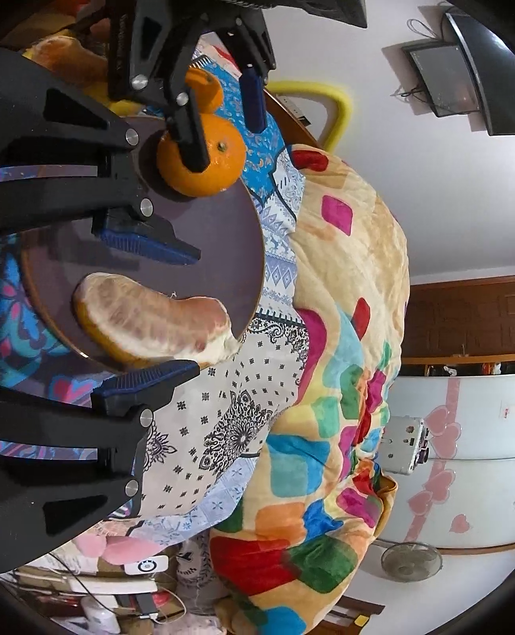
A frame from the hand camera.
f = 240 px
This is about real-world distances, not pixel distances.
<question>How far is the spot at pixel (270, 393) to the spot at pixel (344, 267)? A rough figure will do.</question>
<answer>30 centimetres</answer>
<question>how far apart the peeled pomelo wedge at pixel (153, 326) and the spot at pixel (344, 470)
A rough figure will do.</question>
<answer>54 centimetres</answer>
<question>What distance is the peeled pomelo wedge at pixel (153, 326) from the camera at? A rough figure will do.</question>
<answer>13 centimetres</answer>
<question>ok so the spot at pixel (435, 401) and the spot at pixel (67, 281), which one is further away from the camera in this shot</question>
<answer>the spot at pixel (435, 401)</answer>
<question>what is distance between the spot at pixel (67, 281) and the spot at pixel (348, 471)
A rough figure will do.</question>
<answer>65 centimetres</answer>
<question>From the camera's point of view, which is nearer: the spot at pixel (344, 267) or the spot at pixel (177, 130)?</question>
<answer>the spot at pixel (177, 130)</answer>
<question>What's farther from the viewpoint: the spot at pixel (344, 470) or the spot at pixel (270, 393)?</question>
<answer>the spot at pixel (344, 470)</answer>
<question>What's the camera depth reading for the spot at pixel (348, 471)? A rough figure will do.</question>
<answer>48 centimetres</answer>
